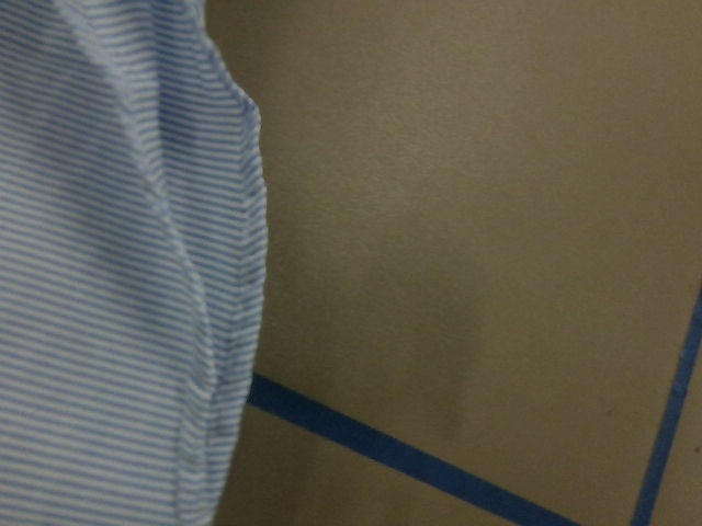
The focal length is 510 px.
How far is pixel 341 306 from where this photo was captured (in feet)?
0.593

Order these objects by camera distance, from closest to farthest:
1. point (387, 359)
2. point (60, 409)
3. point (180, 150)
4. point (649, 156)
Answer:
1. point (60, 409)
2. point (180, 150)
3. point (387, 359)
4. point (649, 156)

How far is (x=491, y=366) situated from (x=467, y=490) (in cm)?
4.7

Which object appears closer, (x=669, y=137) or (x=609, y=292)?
(x=609, y=292)

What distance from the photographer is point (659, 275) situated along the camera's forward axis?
236 millimetres

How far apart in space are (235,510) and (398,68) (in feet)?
0.553

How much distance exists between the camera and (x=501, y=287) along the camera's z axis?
0.206 m

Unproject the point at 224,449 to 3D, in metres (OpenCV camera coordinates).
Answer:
(-0.039, 0.057, 0.153)

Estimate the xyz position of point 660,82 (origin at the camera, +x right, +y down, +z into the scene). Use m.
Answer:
(0.153, -0.089, 0.250)

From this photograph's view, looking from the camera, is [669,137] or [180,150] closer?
[180,150]

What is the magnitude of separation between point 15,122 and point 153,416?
0.095 meters

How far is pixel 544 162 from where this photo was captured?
0.722 feet

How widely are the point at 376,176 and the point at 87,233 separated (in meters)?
0.099

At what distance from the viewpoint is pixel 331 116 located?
0.186 metres

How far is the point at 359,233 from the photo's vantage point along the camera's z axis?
18.6cm

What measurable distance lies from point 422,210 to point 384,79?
0.173 feet

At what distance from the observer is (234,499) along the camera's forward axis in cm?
16.2

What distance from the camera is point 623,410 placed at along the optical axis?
0.221 metres

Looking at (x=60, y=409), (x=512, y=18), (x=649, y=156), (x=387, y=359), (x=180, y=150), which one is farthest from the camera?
(x=649, y=156)

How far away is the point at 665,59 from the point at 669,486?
0.670 feet

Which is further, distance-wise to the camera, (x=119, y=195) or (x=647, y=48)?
(x=647, y=48)

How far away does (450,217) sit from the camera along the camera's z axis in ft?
0.658

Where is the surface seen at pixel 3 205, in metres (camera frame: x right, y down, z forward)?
(-0.098, -0.016, 0.142)
